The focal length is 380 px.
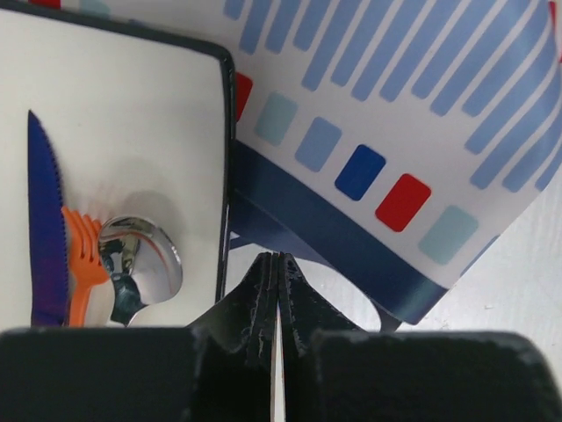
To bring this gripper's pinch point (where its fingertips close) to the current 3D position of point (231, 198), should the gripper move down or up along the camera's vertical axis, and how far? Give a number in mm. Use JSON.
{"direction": "up", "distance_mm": 26}

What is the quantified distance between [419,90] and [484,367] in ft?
0.395

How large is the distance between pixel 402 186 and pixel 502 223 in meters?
0.040

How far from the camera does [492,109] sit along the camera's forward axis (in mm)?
131

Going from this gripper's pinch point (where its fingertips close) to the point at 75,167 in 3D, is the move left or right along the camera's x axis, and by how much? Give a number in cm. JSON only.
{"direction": "left", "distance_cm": 9.5}

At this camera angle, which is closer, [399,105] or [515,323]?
[399,105]

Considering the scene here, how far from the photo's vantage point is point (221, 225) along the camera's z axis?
0.175 m

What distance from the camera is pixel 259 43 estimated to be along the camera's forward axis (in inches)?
5.53

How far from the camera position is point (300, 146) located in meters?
0.151

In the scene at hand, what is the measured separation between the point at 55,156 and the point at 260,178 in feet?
0.323

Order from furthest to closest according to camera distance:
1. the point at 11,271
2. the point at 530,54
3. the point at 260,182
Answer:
the point at 11,271
the point at 260,182
the point at 530,54

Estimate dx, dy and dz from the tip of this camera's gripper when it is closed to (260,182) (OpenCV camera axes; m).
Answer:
(-0.008, -0.032, 0.013)

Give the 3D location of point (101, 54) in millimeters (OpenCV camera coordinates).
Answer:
(-72, -63, 154)

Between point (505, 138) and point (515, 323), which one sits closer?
point (505, 138)

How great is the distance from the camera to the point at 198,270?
18.6 centimetres

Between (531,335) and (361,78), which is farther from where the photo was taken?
(531,335)

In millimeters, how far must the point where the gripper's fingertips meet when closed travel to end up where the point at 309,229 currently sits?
21

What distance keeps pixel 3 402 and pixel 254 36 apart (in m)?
0.136

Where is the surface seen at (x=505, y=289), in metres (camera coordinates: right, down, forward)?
(0.107, 0.038, 0.180)

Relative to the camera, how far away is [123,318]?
0.192 metres

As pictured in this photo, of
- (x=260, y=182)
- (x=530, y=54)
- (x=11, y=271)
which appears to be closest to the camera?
(x=530, y=54)

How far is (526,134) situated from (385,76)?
0.053m

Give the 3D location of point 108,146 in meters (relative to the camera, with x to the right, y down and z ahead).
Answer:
(-0.077, -0.029, 0.169)

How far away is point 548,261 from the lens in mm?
172

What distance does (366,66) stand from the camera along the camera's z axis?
134 mm

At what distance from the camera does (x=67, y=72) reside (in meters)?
0.161
